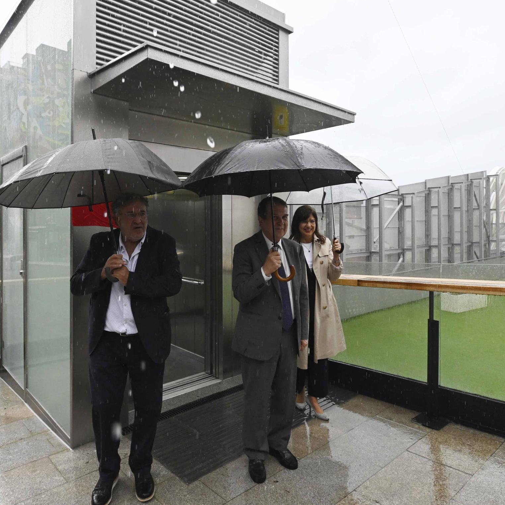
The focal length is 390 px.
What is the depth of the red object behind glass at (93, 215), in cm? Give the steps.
Opposite edges: (71, 217), (107, 217)
True size ≈ 30.4 cm
Size in pixels = 107 − 71 = 36 px
Depth = focal length × true size ÷ size in pixels = 390 × 30.4 ÷ 36 = 329.3 cm
